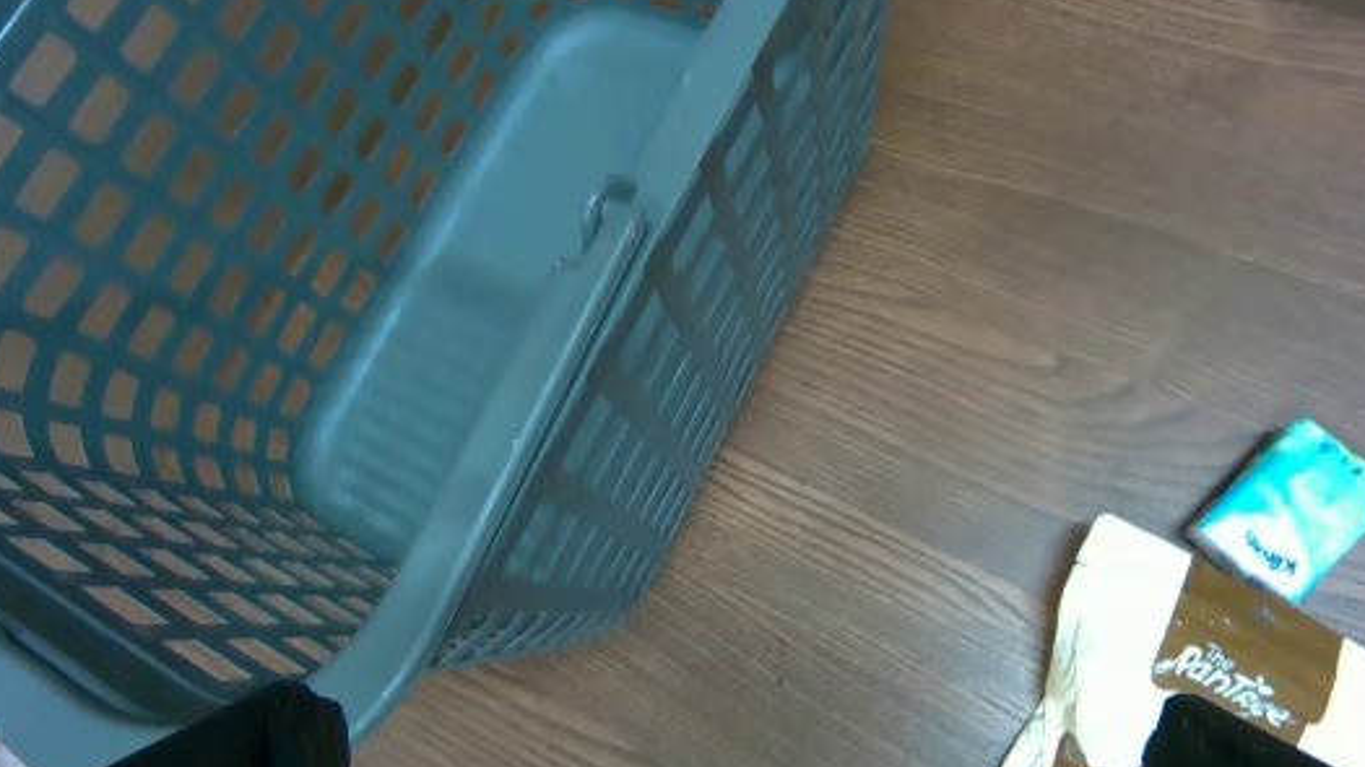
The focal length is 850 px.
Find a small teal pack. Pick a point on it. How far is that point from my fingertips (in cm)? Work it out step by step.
Where the fingertips would meet: pixel (727, 732), depth ≈ 9.5 cm
Small teal pack: pixel (1309, 497), depth ≈ 37.7 cm
Forward = object depth − fingertip depth = 37.7 − 9.5 = 28.2 cm
Right of the fingertips ≈ 25.9 cm
Down from the fingertips ≈ -0.5 cm
Total distance = √(forward² + right² + down²) = √(28.2² + 25.9² + (-0.5)²) = 38.3 cm
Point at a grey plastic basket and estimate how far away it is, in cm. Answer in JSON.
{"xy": [365, 224], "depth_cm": 47.2}
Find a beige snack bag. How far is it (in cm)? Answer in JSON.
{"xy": [1168, 630], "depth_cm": 35.8}
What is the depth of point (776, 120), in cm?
27.6
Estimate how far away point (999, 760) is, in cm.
40.0
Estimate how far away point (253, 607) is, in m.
0.31
